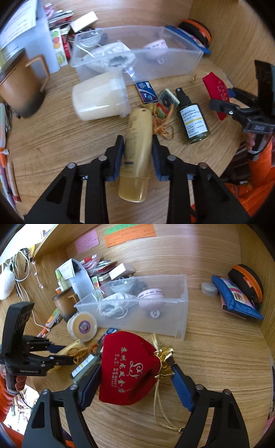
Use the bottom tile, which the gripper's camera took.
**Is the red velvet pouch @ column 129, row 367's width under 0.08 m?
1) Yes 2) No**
1

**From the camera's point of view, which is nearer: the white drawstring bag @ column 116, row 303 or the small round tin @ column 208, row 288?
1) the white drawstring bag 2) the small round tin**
1

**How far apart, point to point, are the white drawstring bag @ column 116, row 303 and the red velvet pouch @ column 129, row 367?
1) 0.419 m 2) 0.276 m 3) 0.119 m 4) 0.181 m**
3

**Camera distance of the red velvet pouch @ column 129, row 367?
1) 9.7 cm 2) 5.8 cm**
1

